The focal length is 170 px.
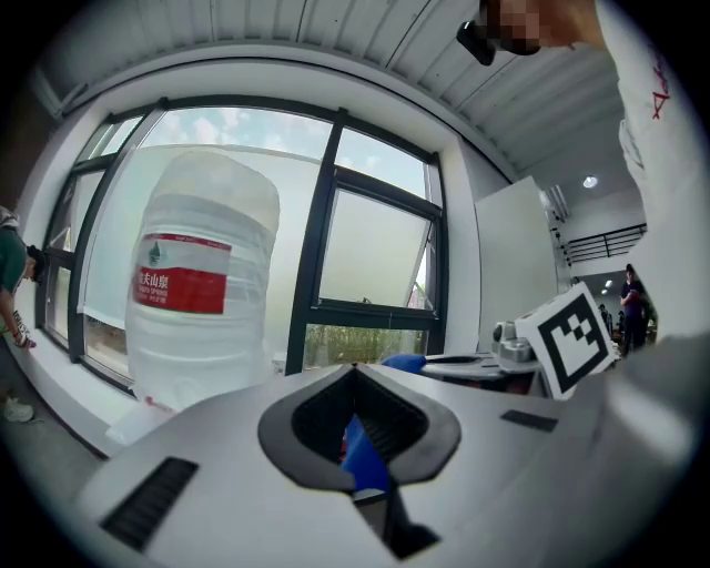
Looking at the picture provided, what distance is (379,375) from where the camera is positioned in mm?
86

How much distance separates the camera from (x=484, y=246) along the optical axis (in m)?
0.853

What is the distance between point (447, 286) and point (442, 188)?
2.735 ft

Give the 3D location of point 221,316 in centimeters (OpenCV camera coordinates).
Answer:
(-18.4, 4.6, 19.2)

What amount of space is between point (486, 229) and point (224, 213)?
47.35 inches

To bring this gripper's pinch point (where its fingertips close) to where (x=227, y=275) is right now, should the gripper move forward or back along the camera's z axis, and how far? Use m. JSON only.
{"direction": "forward", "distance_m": 0.090}

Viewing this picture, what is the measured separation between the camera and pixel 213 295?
18.4cm

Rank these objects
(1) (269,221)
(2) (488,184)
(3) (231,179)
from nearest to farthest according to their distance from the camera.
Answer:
(3) (231,179) < (1) (269,221) < (2) (488,184)

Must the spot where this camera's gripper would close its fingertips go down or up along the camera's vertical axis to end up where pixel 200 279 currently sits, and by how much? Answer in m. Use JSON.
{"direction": "up", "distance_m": 0.059}

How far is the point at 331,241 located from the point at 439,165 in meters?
1.261

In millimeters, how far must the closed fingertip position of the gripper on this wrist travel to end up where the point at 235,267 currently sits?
219

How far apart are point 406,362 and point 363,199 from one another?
111.6 centimetres

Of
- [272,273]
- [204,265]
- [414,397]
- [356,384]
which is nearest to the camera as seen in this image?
[414,397]

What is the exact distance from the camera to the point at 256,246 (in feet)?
0.800

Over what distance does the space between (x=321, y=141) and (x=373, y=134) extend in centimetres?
46.1

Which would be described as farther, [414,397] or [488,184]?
[488,184]

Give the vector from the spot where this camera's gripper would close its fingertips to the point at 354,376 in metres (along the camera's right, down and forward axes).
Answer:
(-0.008, 0.003, -0.016)

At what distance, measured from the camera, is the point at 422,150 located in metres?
1.288

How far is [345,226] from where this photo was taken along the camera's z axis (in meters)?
1.010

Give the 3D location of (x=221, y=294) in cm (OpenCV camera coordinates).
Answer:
(-18.2, 1.5, 19.3)

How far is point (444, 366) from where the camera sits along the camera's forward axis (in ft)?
0.418

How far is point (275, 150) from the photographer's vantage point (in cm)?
85.5

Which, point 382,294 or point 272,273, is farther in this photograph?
point 382,294

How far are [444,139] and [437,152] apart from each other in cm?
16.4

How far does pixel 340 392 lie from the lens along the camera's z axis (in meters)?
0.081

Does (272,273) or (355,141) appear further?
(355,141)

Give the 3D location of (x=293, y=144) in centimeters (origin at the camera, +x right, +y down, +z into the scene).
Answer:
(-41.5, -93.6, 90.0)
